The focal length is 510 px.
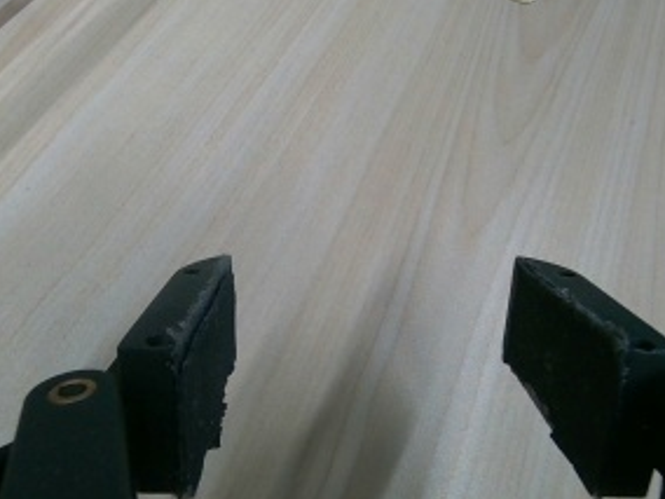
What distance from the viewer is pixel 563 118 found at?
182 mm

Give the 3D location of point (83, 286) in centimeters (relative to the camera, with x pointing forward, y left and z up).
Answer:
(12.6, 6.3, -0.9)

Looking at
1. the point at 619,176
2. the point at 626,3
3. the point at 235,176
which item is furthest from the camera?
the point at 626,3

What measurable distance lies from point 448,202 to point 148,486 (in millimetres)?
116

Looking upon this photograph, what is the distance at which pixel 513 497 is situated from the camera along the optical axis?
12.4 centimetres

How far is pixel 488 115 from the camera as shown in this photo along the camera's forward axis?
6.91 inches

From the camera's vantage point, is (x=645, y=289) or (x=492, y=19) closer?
(x=645, y=289)

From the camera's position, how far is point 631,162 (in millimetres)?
179

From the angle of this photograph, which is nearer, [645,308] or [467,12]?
[645,308]

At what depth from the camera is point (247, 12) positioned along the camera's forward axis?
0.17 meters

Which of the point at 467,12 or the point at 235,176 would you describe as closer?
the point at 235,176

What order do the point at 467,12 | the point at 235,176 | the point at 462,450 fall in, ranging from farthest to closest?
the point at 467,12 > the point at 235,176 > the point at 462,450

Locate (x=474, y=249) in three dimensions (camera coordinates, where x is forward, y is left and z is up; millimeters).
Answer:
(152, -42, 0)

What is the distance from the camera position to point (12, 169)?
0.14 m

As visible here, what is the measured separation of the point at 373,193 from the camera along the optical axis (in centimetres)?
15.4

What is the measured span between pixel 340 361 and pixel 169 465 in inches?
2.54

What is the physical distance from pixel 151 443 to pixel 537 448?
0.334ft

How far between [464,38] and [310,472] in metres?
0.16

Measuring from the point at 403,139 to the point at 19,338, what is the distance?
12.1 cm

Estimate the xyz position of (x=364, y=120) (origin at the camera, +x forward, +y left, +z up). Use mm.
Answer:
(165, -10, 41)

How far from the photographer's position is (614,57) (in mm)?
201

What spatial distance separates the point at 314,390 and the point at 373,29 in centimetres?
12.8

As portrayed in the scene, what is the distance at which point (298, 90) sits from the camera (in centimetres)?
16.5
